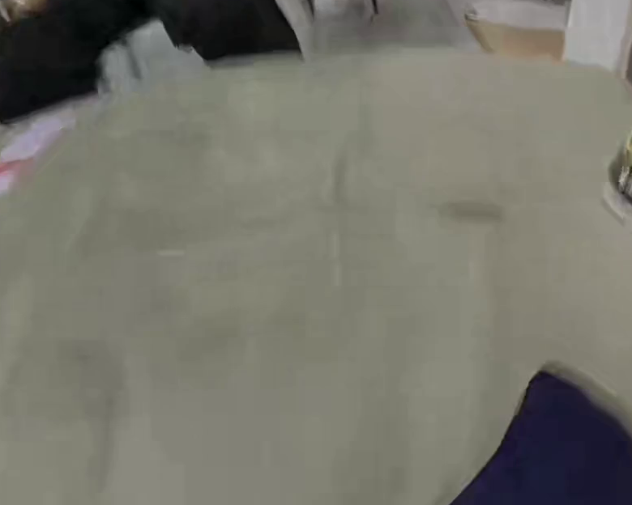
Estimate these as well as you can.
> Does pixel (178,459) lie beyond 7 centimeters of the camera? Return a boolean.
true
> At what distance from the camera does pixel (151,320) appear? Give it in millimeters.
Somewhere near 235 millimeters.
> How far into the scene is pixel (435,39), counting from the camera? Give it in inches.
I'd estimate 80.1 inches.
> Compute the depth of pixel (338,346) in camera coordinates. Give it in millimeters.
Depth: 208 millimeters.
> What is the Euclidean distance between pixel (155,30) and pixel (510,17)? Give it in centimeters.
203.4 centimeters
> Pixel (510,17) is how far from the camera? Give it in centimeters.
I'd estimate 217.6 centimeters.
